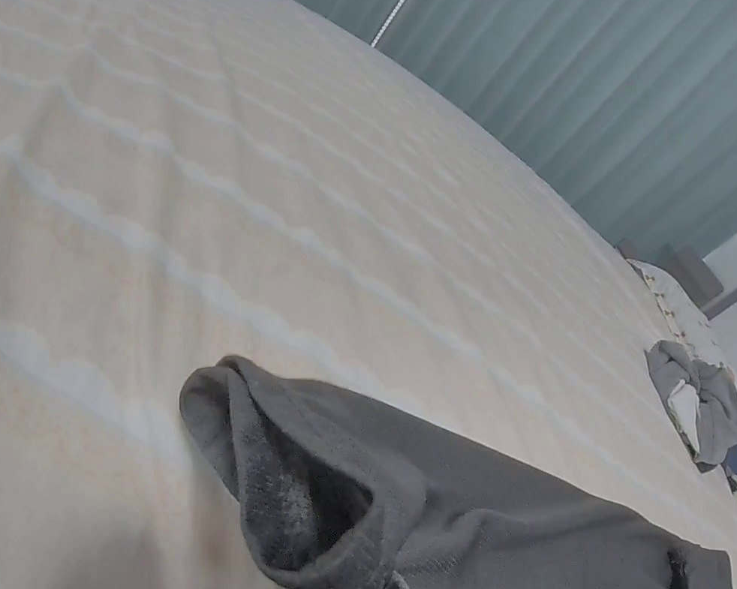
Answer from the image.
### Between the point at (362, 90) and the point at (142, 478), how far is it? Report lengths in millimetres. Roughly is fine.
approximately 627 mm

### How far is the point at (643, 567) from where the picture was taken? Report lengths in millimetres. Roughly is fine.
approximately 216 mm

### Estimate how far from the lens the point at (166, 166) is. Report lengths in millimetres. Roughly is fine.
approximately 216 mm

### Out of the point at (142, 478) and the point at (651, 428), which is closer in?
the point at (142, 478)

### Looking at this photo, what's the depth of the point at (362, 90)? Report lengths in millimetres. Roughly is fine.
approximately 597 mm

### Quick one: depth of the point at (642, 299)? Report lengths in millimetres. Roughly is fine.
approximately 988 mm

